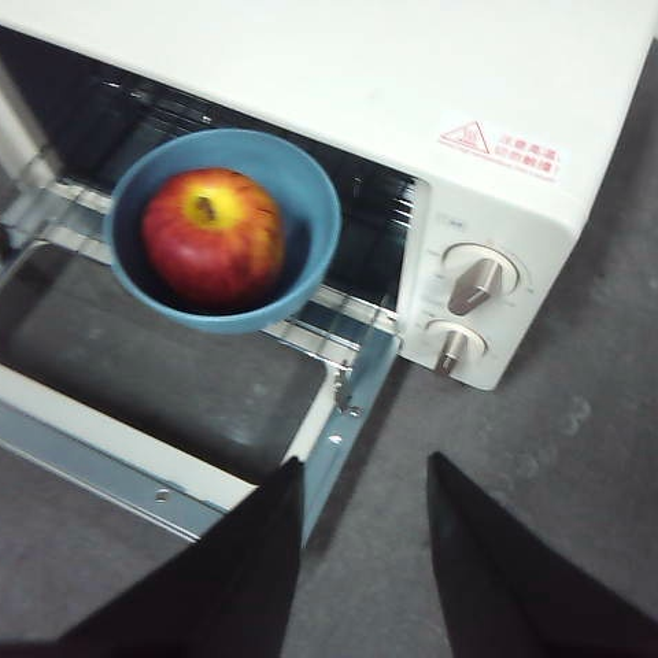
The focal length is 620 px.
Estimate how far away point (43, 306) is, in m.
0.45
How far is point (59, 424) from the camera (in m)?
0.37
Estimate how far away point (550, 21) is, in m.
0.29
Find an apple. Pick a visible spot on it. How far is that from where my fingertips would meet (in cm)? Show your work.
Where the fingertips would meet: at (368, 475), depth ≈ 12.3 cm
Apple: at (214, 236), depth ≈ 30.7 cm
Forward = object depth - fingertip depth = 30.7 - 12.3 = 18.4 cm
Right of the fingertips ≈ -7.5 cm
Down from the fingertips ≈ -7.5 cm
Distance = √(forward² + right² + down²) = √(18.4² + (-7.5)² + (-7.5)²) = 21.2 cm
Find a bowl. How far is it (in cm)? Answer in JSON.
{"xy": [305, 207], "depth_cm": 35.6}
